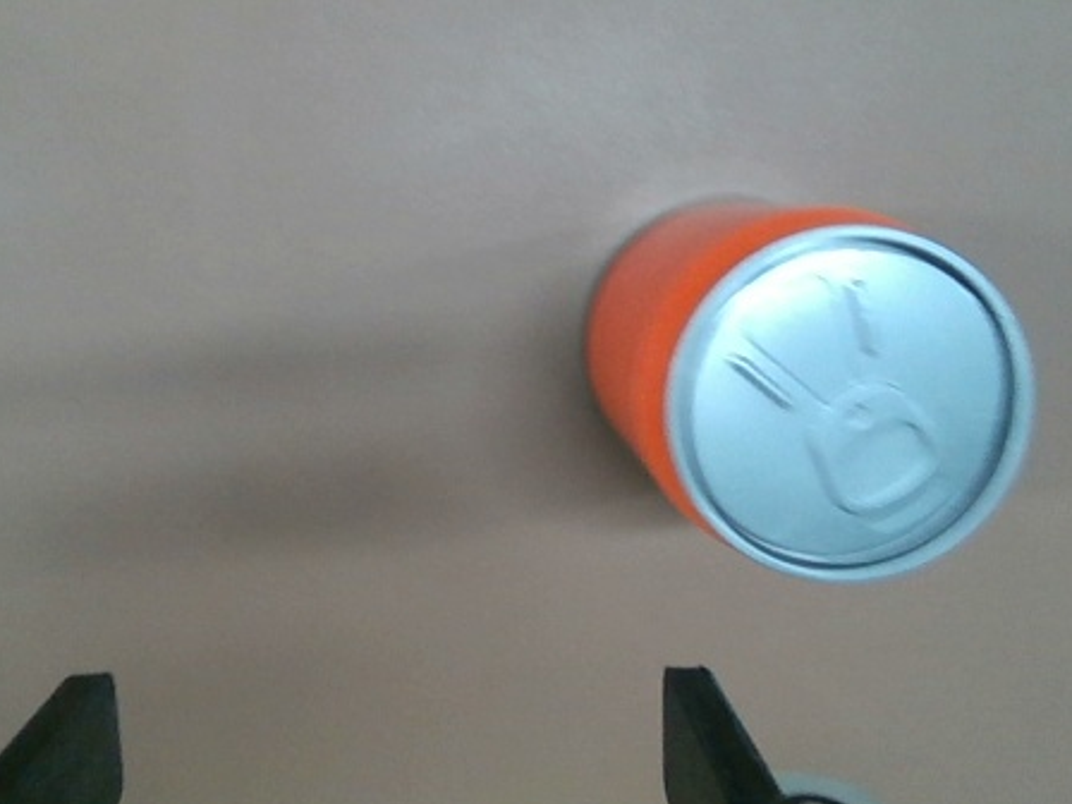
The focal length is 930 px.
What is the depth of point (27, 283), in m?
0.617
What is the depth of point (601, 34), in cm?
58.7
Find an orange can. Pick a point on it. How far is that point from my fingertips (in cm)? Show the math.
Where the fingertips would meet: at (392, 683), depth: about 16.4 cm
Orange can: at (812, 372), depth: about 42.1 cm
Ahead = object depth - fingertip depth = 42.1 - 16.4 = 25.7 cm
Right of the fingertips: about 17.4 cm
Down from the fingertips: about -4.8 cm
Straight-line distance = sqrt(ahead^2 + right^2 + down^2) = sqrt(25.7^2 + 17.4^2 + (-4.8)^2) = 31.4 cm
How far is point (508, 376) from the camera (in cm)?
62.5
